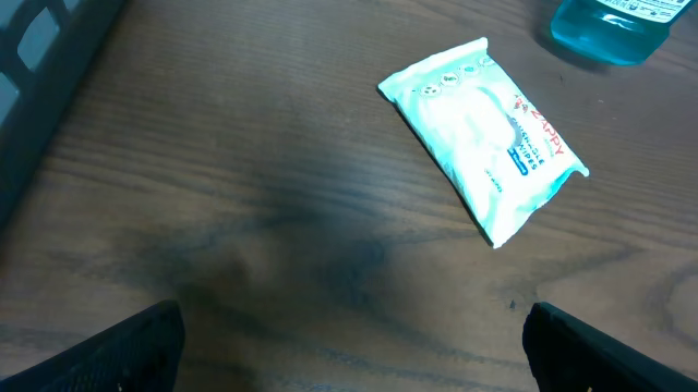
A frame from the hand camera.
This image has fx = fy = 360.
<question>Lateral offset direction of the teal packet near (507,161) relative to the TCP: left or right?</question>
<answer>right</answer>
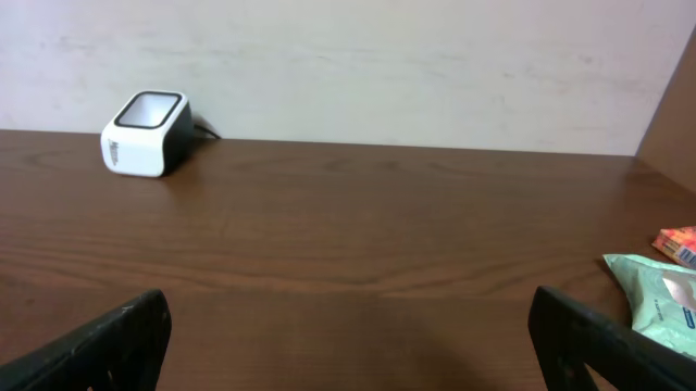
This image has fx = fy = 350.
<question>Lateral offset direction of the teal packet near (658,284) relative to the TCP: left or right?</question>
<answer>right</answer>
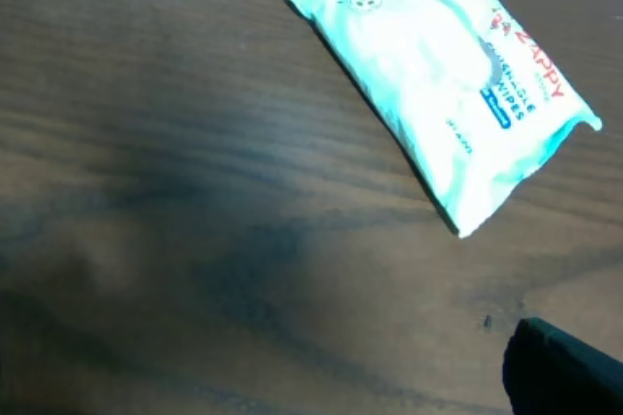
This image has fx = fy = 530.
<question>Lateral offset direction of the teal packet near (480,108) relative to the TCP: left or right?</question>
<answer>right</answer>
